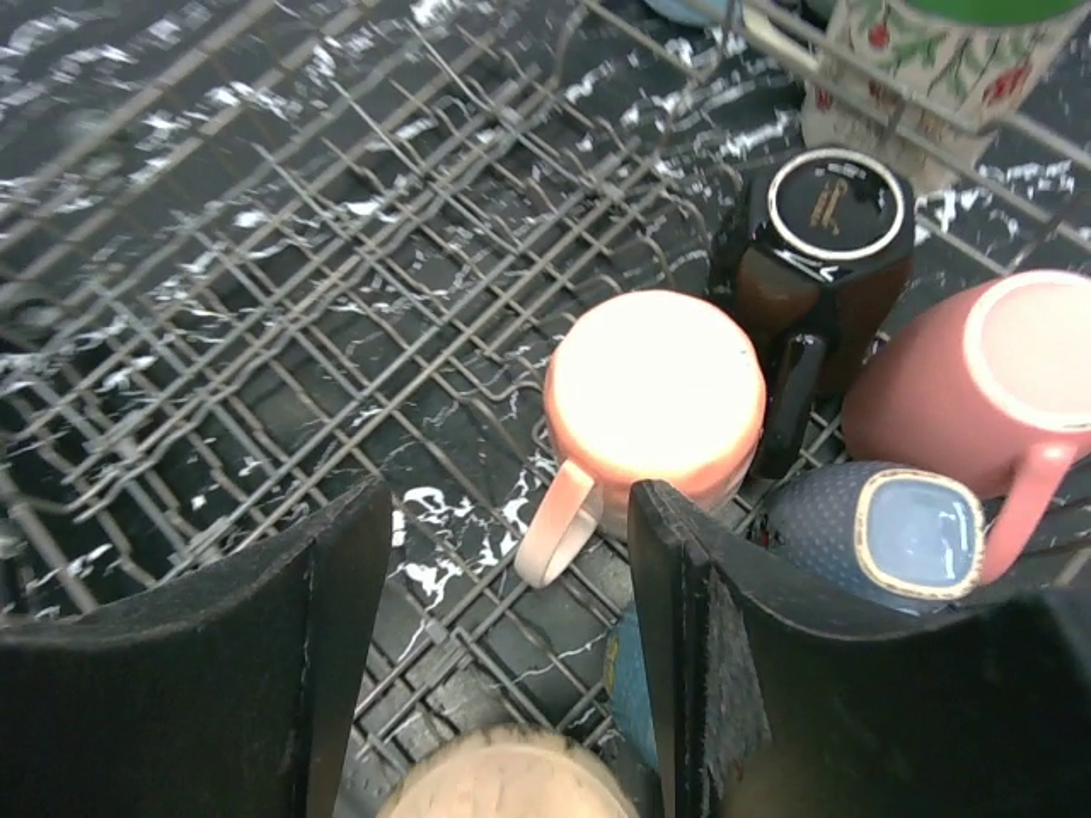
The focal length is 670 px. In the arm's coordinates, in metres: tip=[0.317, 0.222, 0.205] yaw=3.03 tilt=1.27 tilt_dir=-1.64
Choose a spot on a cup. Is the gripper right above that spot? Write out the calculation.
Cup: at (653, 392)
Going straight down, the gripper lands at: (565, 597)
Error right in the image ~ 0.040 m
Error up in the image ~ 0.058 m
Image right, in the arm's axes = (cos(yaw), sin(yaw)) = (cos(3.03), sin(3.03)) = (-0.994, 0.111)
Image up, in the arm's axes = (-sin(yaw), cos(yaw)) = (-0.111, -0.994)
Move = error right * image right + error up * image up = 0.040 * (-0.994, 0.111) + 0.058 * (-0.111, -0.994) = (-0.046, -0.053) m
Target = tip + move = (0.317, 0.222) + (-0.046, -0.053) = (0.271, 0.169) m
Distance to move = sqrt((-0.046)**2 + (-0.053)**2) = 0.070 m
Lined up (within 0.02 m)? 0.070 >= 0.02, so no
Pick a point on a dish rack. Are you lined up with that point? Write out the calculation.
Dish rack: at (300, 268)
Going straight down, the gripper lands at: (565, 597)
Error right in the image ~ -0.152 m
Error up in the image ~ 0.191 m
Image right, in the arm's axes = (cos(yaw), sin(yaw)) = (cos(3.03), sin(3.03)) = (-0.994, 0.111)
Image up, in the arm's axes = (-sin(yaw), cos(yaw)) = (-0.111, -0.994)
Move = error right * image right + error up * image up = -0.152 * (-0.994, 0.111) + 0.191 * (-0.111, -0.994) = (0.130, -0.207) m
Target = tip + move = (0.317, 0.222) + (0.130, -0.207) = (0.447, 0.015) m
Distance to move = sqrt(0.130**2 + (-0.207)**2) = 0.244 m
Lined up (within 0.02 m)? 0.244 >= 0.02, so no
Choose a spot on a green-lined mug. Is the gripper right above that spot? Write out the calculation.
Green-lined mug: at (972, 55)
Going straight down, the gripper lands at: (565, 597)
Error right in the image ~ 0.184 m
Error up in the image ~ 0.205 m
Image right, in the arm's axes = (cos(yaw), sin(yaw)) = (cos(3.03), sin(3.03)) = (-0.994, 0.111)
Image up, in the arm's axes = (-sin(yaw), cos(yaw)) = (-0.111, -0.994)
Move = error right * image right + error up * image up = 0.184 * (-0.994, 0.111) + 0.205 * (-0.111, -0.994) = (-0.206, -0.183) m
Target = tip + move = (0.317, 0.222) + (-0.206, -0.183) = (0.111, 0.039) m
Distance to move = sqrt((-0.206)**2 + (-0.183)**2) = 0.276 m
Lined up (within 0.02 m)? 0.276 >= 0.02, so no
